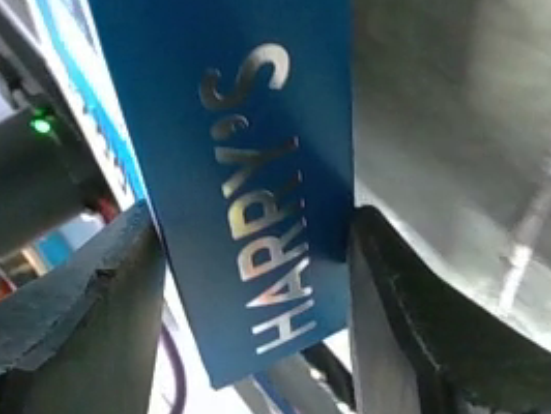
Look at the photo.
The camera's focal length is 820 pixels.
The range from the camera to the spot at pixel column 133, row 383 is 12 cm.
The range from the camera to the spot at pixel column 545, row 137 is 12 cm.
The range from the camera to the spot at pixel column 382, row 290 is 10 cm.
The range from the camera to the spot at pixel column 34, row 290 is 10 cm.
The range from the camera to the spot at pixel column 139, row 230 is 13 cm.
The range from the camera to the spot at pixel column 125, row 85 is 10 cm.
